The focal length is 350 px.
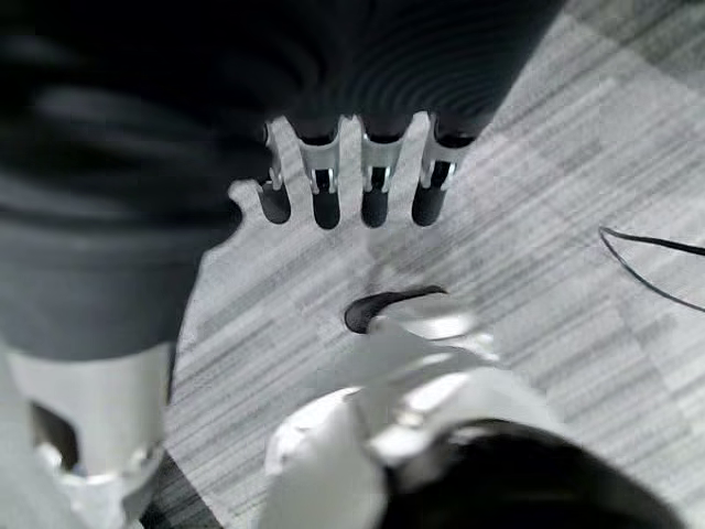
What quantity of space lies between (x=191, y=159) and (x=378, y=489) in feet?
0.514

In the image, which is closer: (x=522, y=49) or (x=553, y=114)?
(x=522, y=49)

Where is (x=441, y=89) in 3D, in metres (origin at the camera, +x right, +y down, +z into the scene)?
(0.023, -0.042, 0.077)

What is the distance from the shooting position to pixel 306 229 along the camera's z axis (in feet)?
1.840

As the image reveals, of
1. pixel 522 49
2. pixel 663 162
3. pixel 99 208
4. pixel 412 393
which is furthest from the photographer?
pixel 663 162

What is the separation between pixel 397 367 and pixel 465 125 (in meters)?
0.172

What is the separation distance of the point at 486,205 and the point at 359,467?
0.472 meters

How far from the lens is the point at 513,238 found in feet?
1.751

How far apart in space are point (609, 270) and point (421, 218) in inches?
19.63

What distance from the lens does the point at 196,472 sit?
0.617 m

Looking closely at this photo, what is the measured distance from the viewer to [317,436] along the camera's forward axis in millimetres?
191

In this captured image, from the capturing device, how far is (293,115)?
0.075 metres

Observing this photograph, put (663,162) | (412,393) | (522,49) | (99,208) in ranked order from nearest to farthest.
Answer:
(99,208) < (522,49) < (412,393) < (663,162)

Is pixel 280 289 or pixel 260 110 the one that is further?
pixel 280 289

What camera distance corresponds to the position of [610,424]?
0.552 m

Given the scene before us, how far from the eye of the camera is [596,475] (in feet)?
0.503

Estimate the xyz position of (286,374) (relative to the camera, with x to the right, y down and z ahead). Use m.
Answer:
(-0.083, 0.157, 0.588)

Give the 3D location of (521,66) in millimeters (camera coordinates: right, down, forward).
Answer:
(41, -47, 76)

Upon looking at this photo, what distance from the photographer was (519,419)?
0.207 m

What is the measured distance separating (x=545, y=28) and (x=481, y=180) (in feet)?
1.654

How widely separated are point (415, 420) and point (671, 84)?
649 mm

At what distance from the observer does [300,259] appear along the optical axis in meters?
0.567

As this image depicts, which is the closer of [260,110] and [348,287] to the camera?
[260,110]
